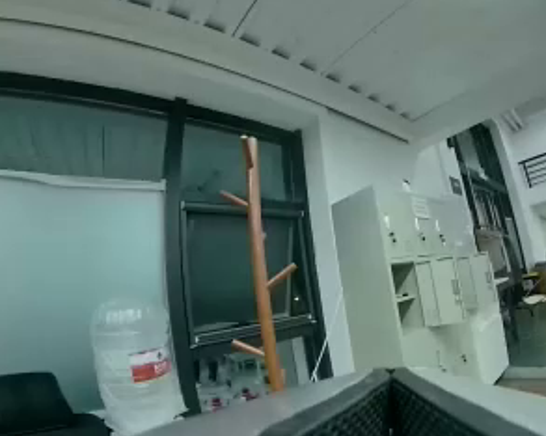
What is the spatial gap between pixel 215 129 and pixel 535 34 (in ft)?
8.68

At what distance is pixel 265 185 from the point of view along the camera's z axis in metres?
2.34

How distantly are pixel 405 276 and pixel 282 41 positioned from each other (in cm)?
183.0

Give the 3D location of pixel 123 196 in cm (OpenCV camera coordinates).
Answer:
(-88.2, -12.6, 171.3)

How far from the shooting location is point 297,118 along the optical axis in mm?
2240

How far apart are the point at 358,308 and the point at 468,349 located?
928 mm

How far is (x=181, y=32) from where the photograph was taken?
5.472ft

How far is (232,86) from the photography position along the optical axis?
6.144 feet

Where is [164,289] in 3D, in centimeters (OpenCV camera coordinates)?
(-62.6, 39.3, 164.9)

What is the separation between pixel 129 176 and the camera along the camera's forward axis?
5.948 feet

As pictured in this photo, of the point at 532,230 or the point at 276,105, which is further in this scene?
the point at 532,230

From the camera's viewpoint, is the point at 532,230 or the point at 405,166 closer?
the point at 405,166

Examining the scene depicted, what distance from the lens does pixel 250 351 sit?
2.276 ft

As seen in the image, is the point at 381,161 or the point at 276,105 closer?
the point at 276,105

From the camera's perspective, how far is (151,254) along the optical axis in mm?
1685

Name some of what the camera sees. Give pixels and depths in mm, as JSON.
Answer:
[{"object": "stand", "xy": [263, 287], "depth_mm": 713}]

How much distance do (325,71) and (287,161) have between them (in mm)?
801

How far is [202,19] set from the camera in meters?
1.69
